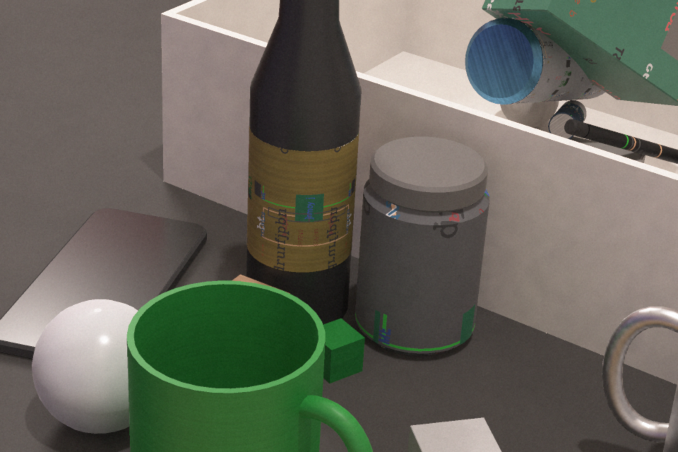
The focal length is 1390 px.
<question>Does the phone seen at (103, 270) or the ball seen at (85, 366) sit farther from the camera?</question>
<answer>The phone</answer>
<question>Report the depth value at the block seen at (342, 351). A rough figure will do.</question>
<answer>74 cm</answer>
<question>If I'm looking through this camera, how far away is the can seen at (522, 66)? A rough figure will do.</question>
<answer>85 cm</answer>
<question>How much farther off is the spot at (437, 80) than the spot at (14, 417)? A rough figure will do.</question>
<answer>39 cm</answer>
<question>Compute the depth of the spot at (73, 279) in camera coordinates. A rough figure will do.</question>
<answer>81 cm</answer>
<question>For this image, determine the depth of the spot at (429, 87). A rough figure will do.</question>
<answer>109 cm</answer>
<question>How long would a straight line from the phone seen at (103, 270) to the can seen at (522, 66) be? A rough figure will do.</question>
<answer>28 cm</answer>
